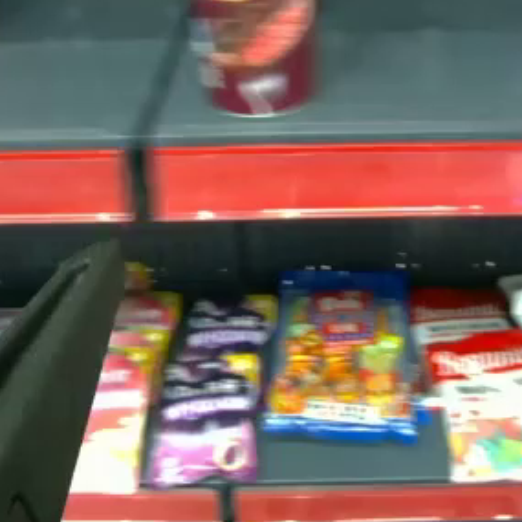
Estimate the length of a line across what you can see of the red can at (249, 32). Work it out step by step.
Physical size ≈ 6.3 cm
Edge pixels: (193, 32), (312, 32)
Size in pixels = 312 - 193 = 119 px
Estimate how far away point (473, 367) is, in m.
0.669
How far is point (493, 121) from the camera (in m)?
0.330
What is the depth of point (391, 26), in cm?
43.1
